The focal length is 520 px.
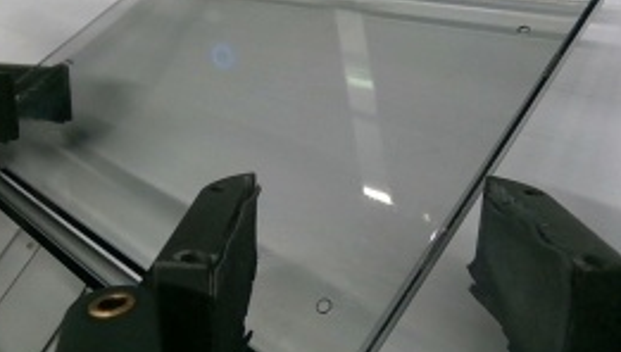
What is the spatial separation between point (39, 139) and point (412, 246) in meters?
0.197

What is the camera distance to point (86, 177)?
0.215m

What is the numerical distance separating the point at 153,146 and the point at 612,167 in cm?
15.7

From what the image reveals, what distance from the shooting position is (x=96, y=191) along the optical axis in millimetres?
207

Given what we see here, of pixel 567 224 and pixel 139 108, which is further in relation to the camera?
pixel 139 108

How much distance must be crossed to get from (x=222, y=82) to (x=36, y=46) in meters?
0.167

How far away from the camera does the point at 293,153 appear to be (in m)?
0.168

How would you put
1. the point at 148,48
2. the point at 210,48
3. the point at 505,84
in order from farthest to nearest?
1. the point at 148,48
2. the point at 210,48
3. the point at 505,84

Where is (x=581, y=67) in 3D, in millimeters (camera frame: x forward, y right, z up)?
(139, 74, 29)

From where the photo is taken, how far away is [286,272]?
0.140 metres

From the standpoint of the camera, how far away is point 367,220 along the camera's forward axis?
136mm

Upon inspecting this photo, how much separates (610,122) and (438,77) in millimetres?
48

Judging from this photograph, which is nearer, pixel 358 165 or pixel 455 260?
pixel 455 260

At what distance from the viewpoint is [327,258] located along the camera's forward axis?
0.135 m

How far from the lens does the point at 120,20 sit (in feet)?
0.888

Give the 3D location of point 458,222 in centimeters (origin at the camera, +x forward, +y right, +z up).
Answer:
(12.1, 3.5, -1.1)

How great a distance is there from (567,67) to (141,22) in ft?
0.657

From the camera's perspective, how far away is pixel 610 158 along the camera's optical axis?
0.406ft

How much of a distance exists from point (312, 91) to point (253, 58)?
0.123 feet

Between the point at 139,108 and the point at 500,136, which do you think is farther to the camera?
the point at 139,108

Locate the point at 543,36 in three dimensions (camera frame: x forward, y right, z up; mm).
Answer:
(143, 65, 39)

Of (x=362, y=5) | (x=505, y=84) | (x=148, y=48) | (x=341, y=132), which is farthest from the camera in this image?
(x=148, y=48)

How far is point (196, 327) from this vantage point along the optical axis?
0.066 meters
